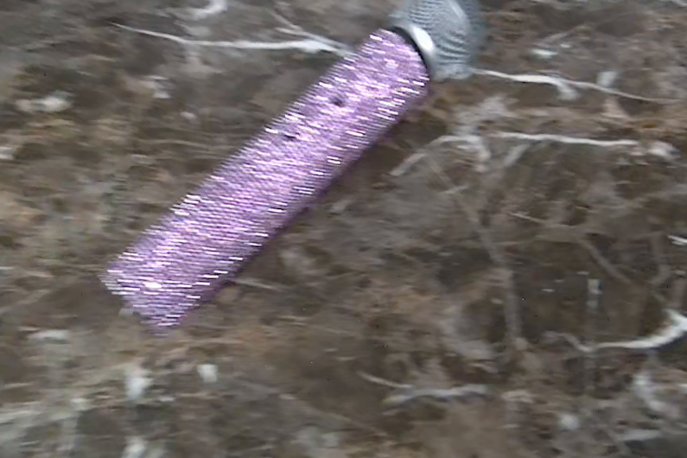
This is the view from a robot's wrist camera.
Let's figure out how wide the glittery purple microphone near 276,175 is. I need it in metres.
Looks like 0.039m.
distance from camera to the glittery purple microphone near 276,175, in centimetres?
26.7cm or so.
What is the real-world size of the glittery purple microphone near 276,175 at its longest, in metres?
That's around 0.225m.
